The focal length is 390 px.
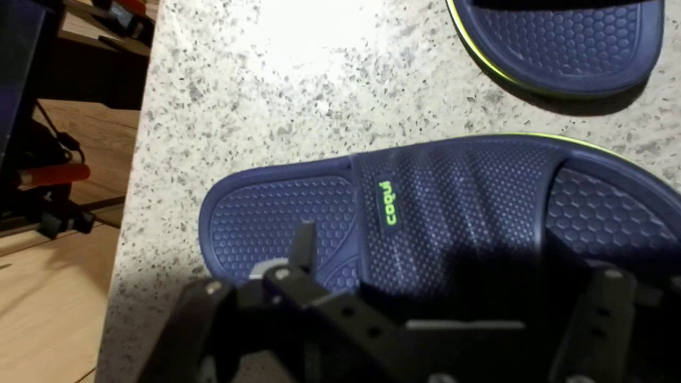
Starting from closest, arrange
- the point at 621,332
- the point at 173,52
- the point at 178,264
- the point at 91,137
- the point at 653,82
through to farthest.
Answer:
the point at 621,332
the point at 653,82
the point at 173,52
the point at 178,264
the point at 91,137

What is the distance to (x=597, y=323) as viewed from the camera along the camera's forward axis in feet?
0.285

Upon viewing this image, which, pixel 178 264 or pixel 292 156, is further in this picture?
pixel 178 264

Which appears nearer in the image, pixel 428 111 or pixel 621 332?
pixel 621 332

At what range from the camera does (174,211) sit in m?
0.291

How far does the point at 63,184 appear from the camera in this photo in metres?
0.510

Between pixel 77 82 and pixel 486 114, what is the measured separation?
17.74 inches

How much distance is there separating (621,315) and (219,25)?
0.267 m

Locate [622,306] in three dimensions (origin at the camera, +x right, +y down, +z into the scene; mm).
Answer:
(66, 27, 92)

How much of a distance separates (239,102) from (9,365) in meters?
0.656

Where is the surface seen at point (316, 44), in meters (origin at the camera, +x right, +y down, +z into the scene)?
(-0.017, -0.097, 0.256)

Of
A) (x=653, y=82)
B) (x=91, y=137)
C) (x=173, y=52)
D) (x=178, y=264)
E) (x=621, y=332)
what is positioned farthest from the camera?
(x=91, y=137)

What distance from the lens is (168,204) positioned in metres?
0.291

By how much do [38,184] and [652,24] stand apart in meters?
0.559

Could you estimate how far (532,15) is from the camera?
0.717 ft

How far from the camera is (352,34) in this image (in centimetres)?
25.2

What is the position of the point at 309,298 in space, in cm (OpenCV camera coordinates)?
(-0.8, 2.7, 9.9)

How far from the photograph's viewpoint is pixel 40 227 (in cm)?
37.2

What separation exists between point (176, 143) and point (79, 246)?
2.945 ft

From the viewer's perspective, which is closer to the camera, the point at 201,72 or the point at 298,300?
the point at 298,300

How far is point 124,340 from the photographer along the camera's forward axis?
31.4 centimetres

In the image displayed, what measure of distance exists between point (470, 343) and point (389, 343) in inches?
0.86

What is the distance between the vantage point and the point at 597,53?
0.214 metres
